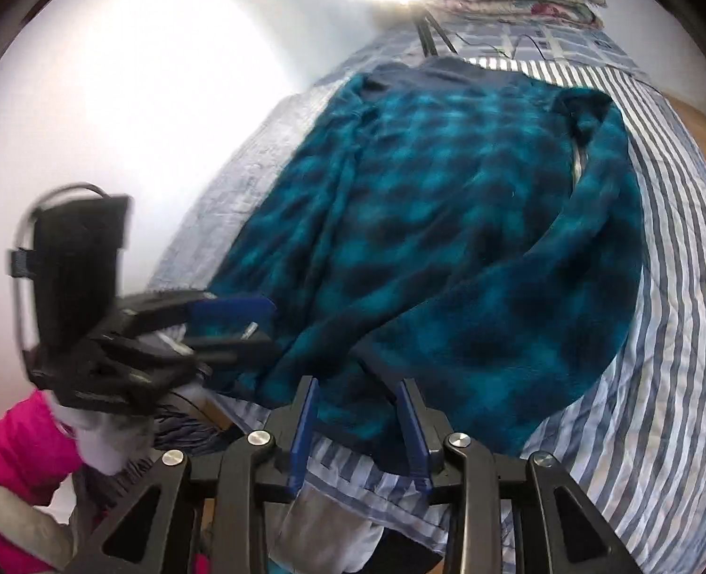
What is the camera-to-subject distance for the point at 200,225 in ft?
1.745

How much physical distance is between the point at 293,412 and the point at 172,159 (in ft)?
2.248

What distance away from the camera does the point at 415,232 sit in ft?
0.883

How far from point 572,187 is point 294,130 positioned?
547mm

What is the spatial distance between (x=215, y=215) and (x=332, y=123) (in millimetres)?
293

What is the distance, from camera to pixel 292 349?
0.246 meters

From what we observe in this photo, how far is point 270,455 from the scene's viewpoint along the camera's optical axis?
0.073m

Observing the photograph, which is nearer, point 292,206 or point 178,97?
point 292,206

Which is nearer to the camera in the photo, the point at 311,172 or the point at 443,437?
the point at 443,437

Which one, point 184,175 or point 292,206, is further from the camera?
point 184,175

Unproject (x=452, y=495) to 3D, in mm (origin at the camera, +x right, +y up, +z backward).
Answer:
(28, -58, -62)

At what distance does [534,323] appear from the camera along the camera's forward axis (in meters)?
0.164

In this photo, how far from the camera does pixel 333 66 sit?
839 mm

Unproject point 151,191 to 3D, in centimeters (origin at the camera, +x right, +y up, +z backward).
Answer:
(-44.9, 22.2, -50.5)

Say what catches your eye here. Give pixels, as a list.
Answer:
- tripod [427,32]

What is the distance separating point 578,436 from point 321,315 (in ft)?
0.797

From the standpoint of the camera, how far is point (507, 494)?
0.060 metres

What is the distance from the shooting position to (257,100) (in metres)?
0.678
